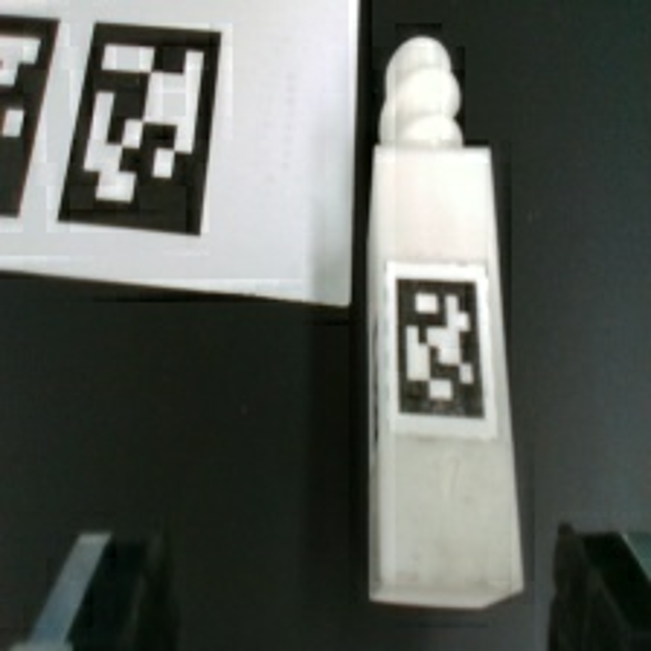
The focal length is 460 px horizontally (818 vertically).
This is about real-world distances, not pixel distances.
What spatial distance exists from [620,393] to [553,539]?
0.034m

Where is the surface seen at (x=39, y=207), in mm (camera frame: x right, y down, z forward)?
(-96, -21, 152)

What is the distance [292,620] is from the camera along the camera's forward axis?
12.3 cm

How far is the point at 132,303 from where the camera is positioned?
0.471 feet

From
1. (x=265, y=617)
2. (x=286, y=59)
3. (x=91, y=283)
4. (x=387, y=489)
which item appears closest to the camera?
(x=387, y=489)

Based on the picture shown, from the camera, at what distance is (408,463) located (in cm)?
10.2

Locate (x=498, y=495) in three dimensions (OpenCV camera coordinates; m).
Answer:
(0.037, 0.022, 0.101)

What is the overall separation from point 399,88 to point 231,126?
0.196 feet

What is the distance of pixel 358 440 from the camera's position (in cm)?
13.4

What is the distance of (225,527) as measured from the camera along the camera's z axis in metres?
0.128

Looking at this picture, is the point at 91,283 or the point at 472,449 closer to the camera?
the point at 472,449

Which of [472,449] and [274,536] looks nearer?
[472,449]

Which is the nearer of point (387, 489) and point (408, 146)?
point (387, 489)

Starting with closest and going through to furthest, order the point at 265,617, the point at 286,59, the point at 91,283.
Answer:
1. the point at 265,617
2. the point at 91,283
3. the point at 286,59

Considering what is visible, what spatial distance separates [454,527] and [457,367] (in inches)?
0.83

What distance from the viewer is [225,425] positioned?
135mm

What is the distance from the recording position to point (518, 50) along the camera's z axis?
6.54 inches

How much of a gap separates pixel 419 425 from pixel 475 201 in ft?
0.122

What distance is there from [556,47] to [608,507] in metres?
0.093

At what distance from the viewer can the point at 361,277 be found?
14.6cm

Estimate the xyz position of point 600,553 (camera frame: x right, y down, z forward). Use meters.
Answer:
(0.043, 0.021, 0.074)

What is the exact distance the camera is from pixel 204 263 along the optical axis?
147 millimetres

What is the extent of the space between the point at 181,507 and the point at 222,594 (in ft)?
0.060
